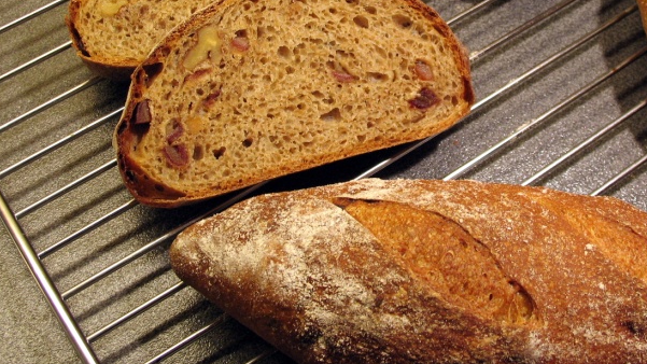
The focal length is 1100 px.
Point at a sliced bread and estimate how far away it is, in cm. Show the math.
Location: (286, 86)
Opposite edges: (115, 138), (454, 38)
Apparent size = sqrt((454 - 115)**2 + (138 - 38)**2) = 353 px
True size ~ 12.0 cm
Depth = focal length * true size / apparent size = 1100 * 12.0 / 353 = 37.4 cm
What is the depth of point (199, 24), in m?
0.37
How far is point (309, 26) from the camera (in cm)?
38.0
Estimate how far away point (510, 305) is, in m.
0.33
